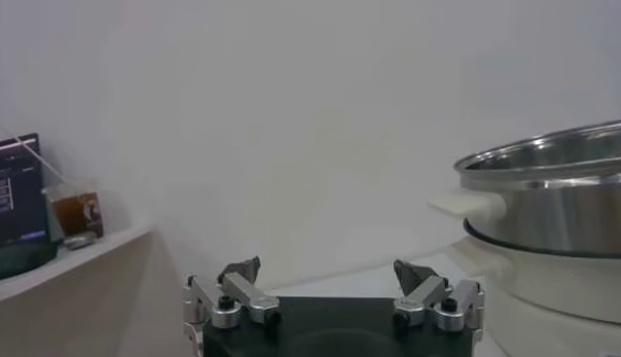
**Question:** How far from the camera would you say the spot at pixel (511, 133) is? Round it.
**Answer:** 27 inches

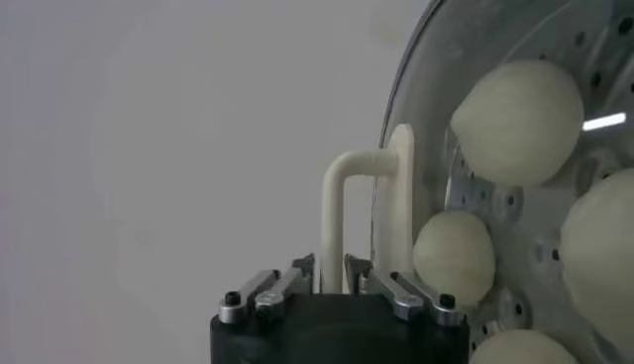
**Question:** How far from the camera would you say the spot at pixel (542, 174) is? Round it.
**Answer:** 8 inches

